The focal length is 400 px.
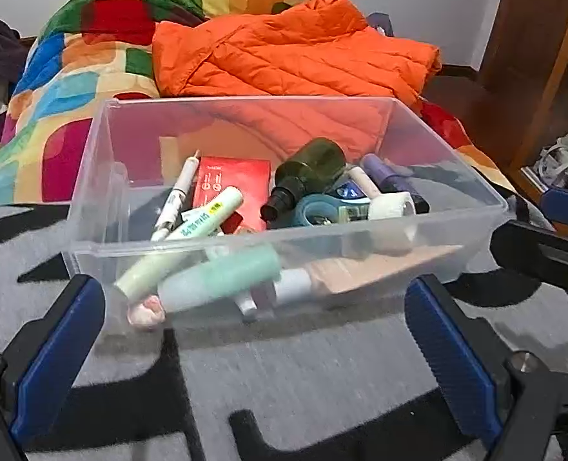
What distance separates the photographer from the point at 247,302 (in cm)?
21.8

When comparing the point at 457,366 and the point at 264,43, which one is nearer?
the point at 457,366

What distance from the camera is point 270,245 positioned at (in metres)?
0.188

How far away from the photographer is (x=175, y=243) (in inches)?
6.80

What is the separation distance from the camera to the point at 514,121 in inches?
76.37

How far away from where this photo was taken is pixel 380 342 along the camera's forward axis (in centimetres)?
23.2

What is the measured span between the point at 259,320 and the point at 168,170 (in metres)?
0.154

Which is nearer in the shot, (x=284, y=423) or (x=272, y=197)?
(x=284, y=423)

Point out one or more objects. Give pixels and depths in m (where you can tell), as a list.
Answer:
- dark green bottle (311, 163): 0.295 m
- clear plastic box (101, 147)
- orange padded jacket (294, 51): 0.597 m
- red packet (232, 178)
- many-coloured quilt (101, 25): 0.661 m

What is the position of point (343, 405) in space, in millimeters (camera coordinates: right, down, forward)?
(33, 96, 198)

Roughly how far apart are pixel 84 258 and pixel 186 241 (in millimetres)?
47

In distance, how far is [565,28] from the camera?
1.487 meters

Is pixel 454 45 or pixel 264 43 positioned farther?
pixel 454 45

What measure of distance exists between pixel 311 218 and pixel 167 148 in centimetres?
12.6

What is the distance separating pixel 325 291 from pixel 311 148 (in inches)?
5.09

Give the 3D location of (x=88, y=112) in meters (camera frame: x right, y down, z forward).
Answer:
(-0.279, -0.163, 0.498)

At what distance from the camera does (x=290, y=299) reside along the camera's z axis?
227 millimetres

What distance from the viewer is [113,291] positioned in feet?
0.597
